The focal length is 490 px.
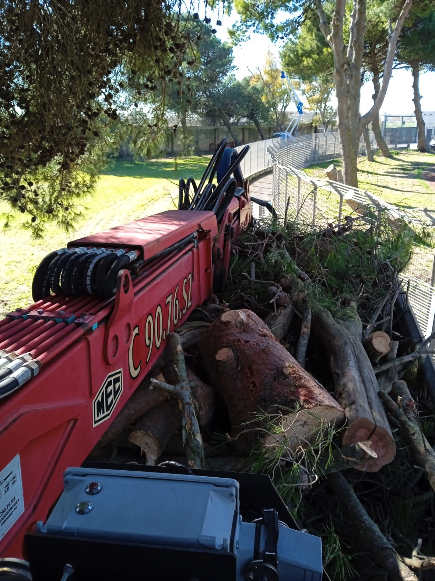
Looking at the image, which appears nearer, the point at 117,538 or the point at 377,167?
the point at 117,538

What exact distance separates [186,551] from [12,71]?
491cm

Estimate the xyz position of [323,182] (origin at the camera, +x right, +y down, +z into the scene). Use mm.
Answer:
(2023, -2065, 9423)

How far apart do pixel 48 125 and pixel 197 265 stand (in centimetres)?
254

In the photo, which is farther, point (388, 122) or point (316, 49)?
point (388, 122)

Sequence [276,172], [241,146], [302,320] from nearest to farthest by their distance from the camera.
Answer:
1. [302,320]
2. [276,172]
3. [241,146]

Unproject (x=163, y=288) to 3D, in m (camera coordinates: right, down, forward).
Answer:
(-0.34, -0.01, 3.06)

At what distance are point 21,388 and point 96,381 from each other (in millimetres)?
547

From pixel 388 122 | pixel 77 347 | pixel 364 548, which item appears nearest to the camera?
pixel 77 347

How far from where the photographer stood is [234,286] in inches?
186

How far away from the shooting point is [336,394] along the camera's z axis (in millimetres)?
3332

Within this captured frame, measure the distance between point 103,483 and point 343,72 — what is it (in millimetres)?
15688

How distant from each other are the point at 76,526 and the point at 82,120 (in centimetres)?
465

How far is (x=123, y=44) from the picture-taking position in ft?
16.3

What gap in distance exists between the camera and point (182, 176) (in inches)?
1013

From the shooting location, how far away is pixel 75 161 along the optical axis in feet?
20.2

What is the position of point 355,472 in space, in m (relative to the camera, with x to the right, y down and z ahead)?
(0.94, 1.24, 3.36)

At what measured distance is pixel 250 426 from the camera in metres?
3.04

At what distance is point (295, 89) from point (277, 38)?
43.4 meters

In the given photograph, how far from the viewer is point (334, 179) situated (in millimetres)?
18816

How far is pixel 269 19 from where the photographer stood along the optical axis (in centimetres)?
1584

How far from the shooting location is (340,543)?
3004 mm

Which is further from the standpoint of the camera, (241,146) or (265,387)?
(241,146)
